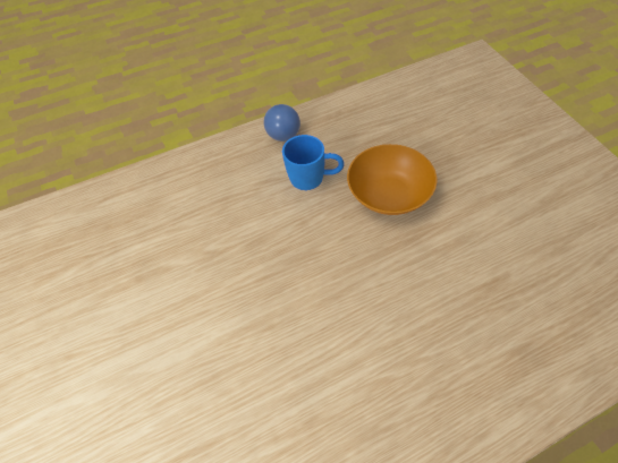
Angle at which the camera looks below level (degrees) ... 56
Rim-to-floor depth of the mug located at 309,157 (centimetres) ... 7.0
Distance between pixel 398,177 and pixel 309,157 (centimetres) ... 16.8
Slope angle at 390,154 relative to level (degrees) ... 58
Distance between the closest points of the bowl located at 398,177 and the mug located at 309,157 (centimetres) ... 1.1
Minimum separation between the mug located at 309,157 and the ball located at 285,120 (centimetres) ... 4.8
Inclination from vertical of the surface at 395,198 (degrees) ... 90
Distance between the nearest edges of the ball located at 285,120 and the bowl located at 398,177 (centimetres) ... 13.7
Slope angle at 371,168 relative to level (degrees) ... 46
